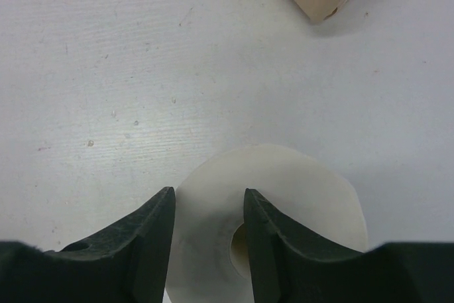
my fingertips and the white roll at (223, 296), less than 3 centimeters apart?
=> No.
